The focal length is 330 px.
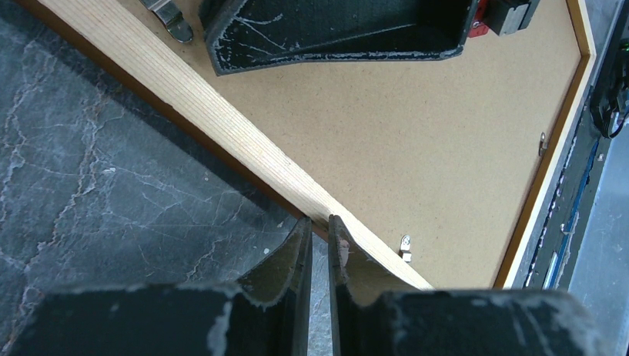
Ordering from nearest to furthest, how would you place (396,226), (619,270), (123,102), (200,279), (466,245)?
(123,102), (200,279), (396,226), (466,245), (619,270)

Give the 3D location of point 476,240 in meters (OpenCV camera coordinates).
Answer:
(0.123, 0.047, 0.248)

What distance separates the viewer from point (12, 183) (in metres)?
0.10

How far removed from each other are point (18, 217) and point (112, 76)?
0.05 meters

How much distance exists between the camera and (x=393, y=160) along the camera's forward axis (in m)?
0.19

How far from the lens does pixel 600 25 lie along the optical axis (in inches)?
15.19

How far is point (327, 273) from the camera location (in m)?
0.18

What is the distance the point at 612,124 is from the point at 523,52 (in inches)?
11.13

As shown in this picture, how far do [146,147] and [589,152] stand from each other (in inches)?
20.07

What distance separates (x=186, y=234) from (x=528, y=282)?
0.35 meters

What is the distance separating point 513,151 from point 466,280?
115 millimetres

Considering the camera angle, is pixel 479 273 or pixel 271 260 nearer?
pixel 271 260

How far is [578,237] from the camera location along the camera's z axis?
1.348 feet

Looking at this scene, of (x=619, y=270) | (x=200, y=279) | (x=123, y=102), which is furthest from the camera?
(x=619, y=270)

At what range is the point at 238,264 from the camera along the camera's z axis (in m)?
0.15

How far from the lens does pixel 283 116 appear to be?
0.14m

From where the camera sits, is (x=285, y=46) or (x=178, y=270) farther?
(x=178, y=270)

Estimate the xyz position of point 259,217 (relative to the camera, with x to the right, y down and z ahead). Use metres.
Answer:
(-0.025, 0.018, 0.152)

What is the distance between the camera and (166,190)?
0.13m

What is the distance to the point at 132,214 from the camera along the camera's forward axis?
4.80 inches

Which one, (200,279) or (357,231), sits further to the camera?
(357,231)

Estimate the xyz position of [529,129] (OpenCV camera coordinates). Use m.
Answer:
(0.189, -0.042, 0.286)

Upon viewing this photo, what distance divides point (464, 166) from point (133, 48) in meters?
0.21
